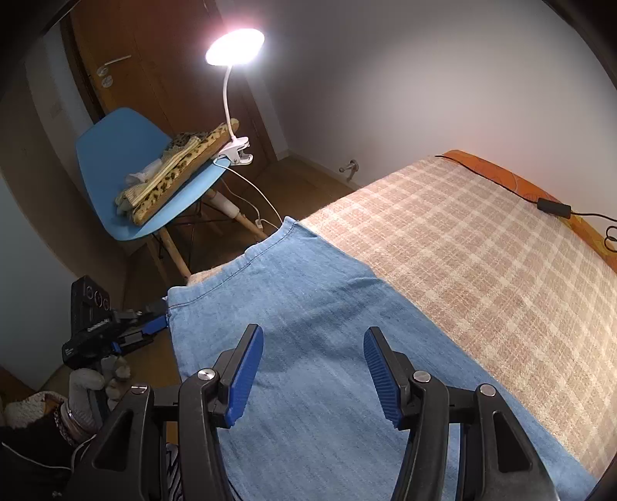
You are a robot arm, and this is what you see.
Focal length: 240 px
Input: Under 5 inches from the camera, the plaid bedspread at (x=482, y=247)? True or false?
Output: false
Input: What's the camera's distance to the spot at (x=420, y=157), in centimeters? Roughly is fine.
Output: 53 centimeters
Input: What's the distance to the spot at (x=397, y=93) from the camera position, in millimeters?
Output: 448 millimeters
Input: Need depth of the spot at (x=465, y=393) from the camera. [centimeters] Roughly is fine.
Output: 7 centimeters
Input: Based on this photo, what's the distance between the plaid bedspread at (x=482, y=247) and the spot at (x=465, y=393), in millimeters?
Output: 252 millimeters
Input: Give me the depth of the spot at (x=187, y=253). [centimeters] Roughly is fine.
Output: 97 centimeters
